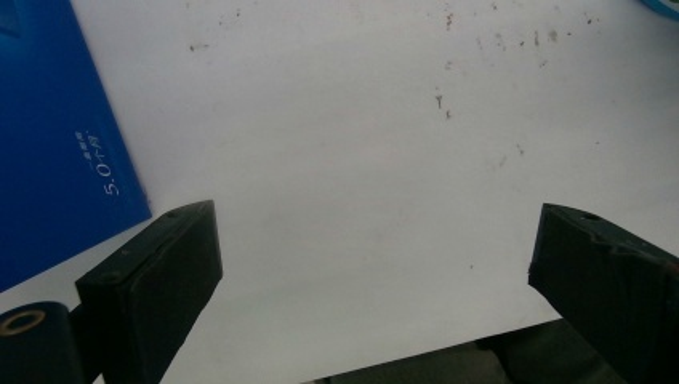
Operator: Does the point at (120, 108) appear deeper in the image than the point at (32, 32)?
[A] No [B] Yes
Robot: B
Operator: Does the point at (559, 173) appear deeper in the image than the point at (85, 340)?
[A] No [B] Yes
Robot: B
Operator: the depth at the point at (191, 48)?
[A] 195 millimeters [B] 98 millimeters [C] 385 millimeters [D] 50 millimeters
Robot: A
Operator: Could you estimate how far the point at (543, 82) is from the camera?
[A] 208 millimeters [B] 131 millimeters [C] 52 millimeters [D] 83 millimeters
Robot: A
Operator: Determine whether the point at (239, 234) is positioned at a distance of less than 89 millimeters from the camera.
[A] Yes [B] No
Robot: B
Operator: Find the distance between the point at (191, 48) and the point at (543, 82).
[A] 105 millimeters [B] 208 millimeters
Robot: B
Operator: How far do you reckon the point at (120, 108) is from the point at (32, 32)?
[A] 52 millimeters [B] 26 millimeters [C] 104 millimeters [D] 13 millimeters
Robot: A
